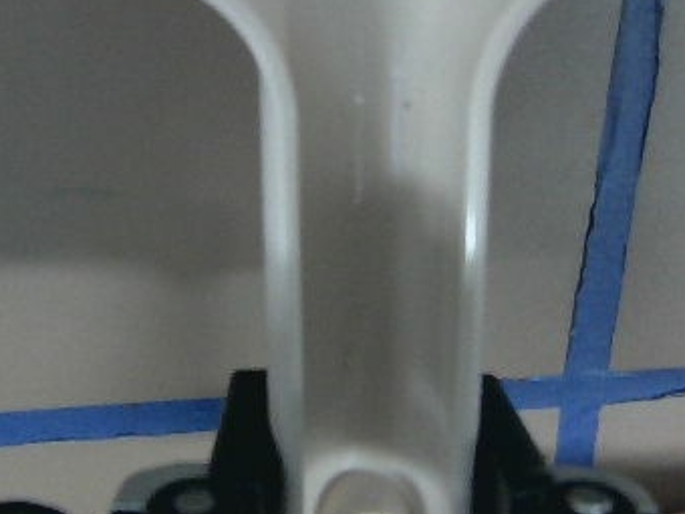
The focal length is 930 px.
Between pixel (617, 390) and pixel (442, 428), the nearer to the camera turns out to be pixel (442, 428).
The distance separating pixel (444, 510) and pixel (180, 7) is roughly 10.2 centimetres.
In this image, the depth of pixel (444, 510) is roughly 13.3 centimetres.
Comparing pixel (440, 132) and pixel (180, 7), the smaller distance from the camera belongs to pixel (440, 132).
